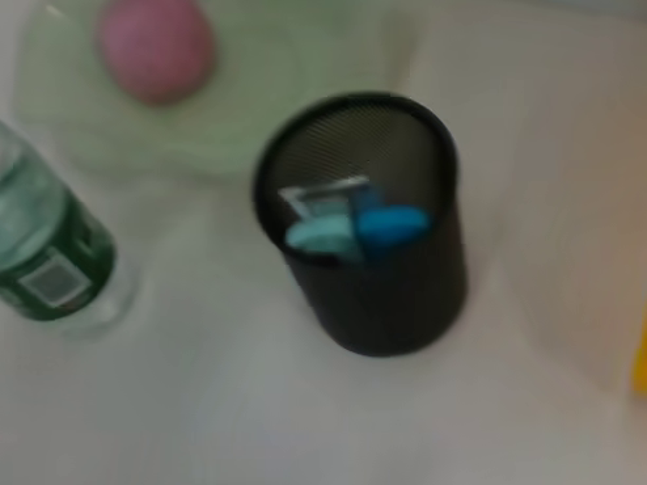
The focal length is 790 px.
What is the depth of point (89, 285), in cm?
38.3
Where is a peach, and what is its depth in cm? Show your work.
Pixel: (155, 39)
Opposite edges: (109, 70), (203, 14)
Size in the image = sqrt((203 - 109)^2 + (70 - 14)^2) = 109 px
Physical size ≈ 6.2 cm
Distance from the camera = focal length * physical size / size in the image = 790 * 6.2 / 109 = 44.9 cm
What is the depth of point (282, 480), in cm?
36.2
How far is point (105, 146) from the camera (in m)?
0.436
